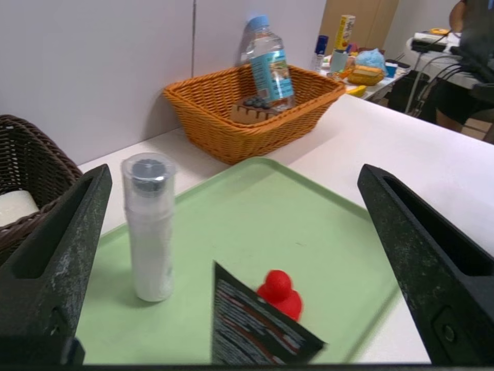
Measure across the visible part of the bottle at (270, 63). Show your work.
Physical span ≈ 5.8 cm
Endpoints: (252, 67), (285, 60)
Span in the image = √((285 - 252)² + (67 - 60)²) = 34 px
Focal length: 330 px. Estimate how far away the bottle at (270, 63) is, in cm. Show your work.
Distance from the camera = focal length · physical span / span in the image = 330 · 5.8 / 34 = 56.3 cm
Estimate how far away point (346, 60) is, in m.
1.31
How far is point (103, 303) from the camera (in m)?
0.32
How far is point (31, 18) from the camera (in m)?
0.37
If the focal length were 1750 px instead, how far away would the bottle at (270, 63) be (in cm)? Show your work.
Distance from the camera = focal length · physical span / span in the image = 1750 · 5.8 / 34 = 298.5 cm
